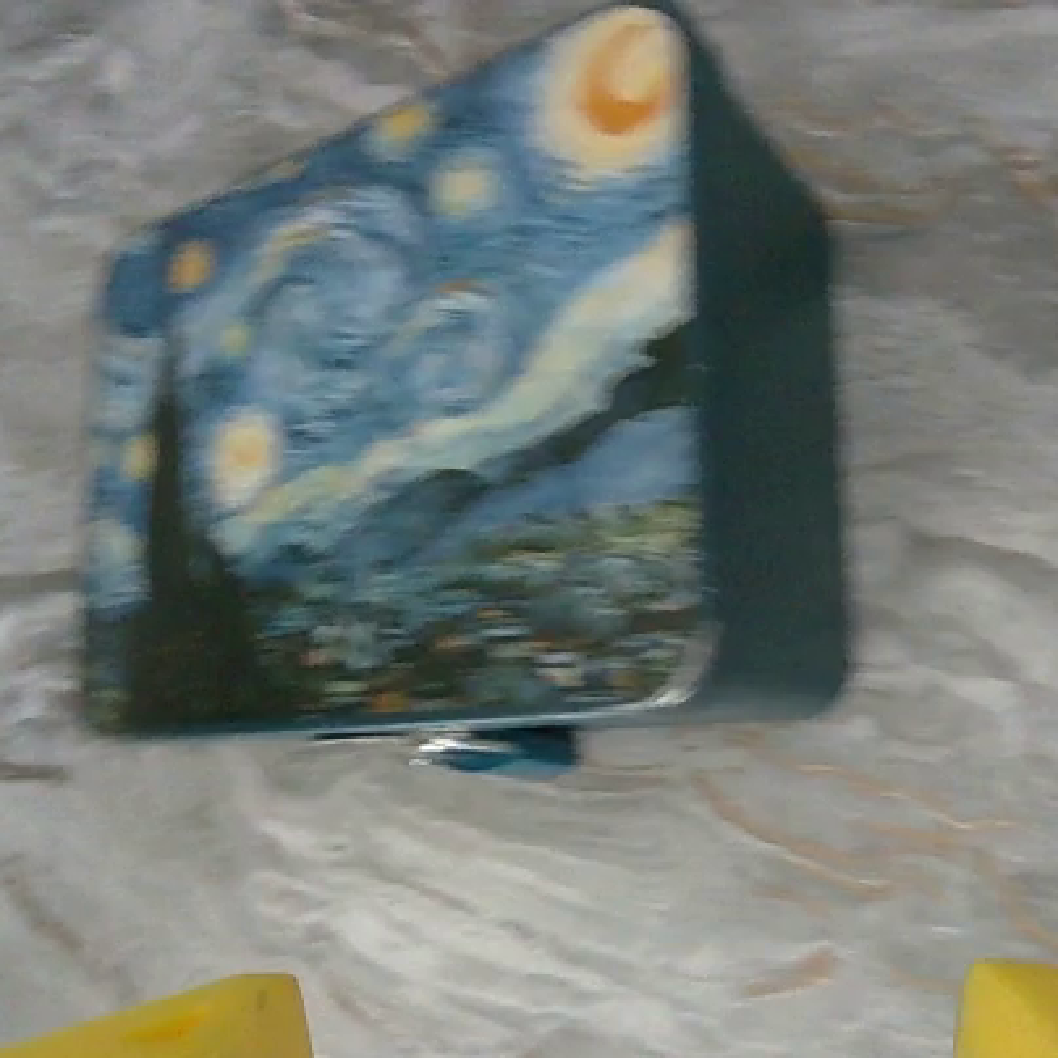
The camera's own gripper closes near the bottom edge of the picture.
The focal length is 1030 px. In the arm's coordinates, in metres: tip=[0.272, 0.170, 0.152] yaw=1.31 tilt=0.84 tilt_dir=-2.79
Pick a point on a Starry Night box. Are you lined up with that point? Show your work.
Starry Night box: pixel (464, 425)
Spot straight below the gripper: (996, 916)
Offset right in the picture ≈ -0.069 m
Offset up in the picture ≈ 0.091 m
Picture right, in the arm's axes = (cos(yaw), sin(yaw)) = (cos(1.31), sin(1.31)) = (0.258, 0.966)
Picture up, in the arm's axes = (-sin(yaw), cos(yaw)) = (-0.966, 0.258)
Move = offset right * picture right + offset up * picture up = -0.069 * (0.258, 0.966) + 0.091 * (-0.966, 0.258) = (-0.106, -0.043) m
Target = tip + move = (0.272, 0.170) + (-0.106, -0.043) = (0.166, 0.127) m
Length of the move = sqrt((-0.106)^2 + (-0.043)^2) = 0.114 m
Lined up (within 0.02 m)? 0.114 >= 0.02, so no
